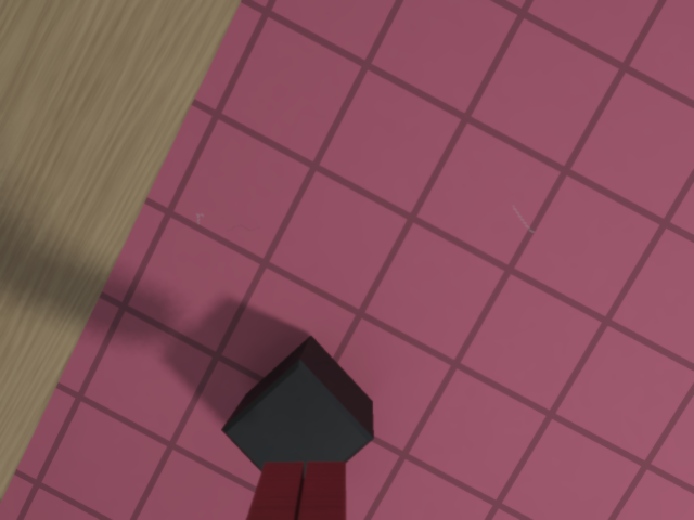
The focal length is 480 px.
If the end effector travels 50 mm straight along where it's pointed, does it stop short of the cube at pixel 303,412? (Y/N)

N

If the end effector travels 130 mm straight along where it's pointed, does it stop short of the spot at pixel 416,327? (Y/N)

N

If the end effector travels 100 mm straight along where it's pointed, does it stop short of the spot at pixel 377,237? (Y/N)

N

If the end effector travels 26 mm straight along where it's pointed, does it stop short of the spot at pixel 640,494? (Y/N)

Y

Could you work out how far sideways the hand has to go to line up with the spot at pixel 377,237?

Right by 0.8 in

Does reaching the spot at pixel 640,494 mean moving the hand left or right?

Right

